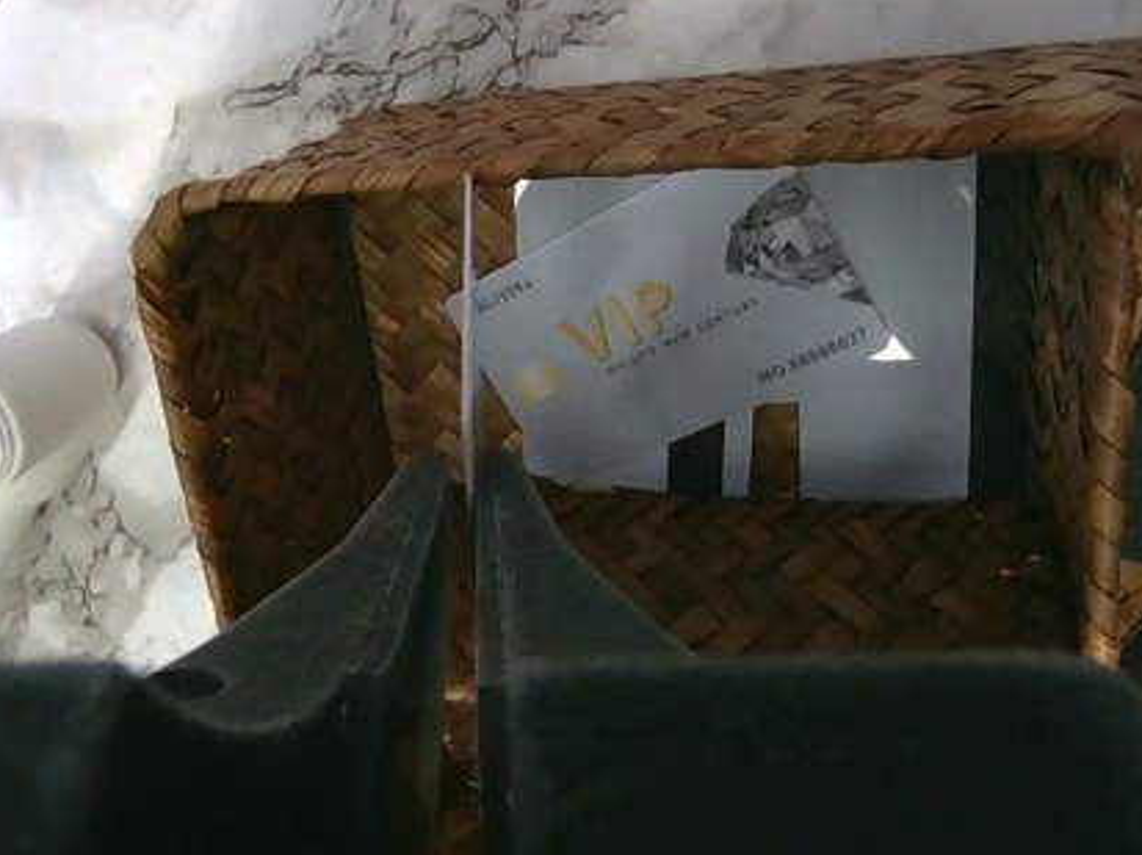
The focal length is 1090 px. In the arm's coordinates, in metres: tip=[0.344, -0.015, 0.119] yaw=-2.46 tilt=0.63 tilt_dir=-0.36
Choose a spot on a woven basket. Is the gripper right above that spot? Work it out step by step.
Woven basket: at (300, 275)
Going straight down, the gripper lands at: (635, 278)
Gap right in the picture ≈ -0.068 m
Gap up in the picture ≈ 0.002 m
Picture right, in the arm's axes = (cos(yaw), sin(yaw)) = (cos(-2.46), sin(-2.46)) = (-0.777, -0.630)
Picture up, in the arm's axes = (-sin(yaw), cos(yaw)) = (0.630, -0.777)
Move = gap right · picture right + gap up · picture up = -0.068 · (-0.777, -0.630) + 0.002 · (0.630, -0.777) = (0.054, 0.041) m
Target = tip + move = (0.344, -0.015) + (0.054, 0.041) = (0.398, 0.026) m
Length of the move = √(0.054² + 0.041²) = 0.068 m
Lined up (within 0.02 m)? 0.068 ≥ 0.02, so no
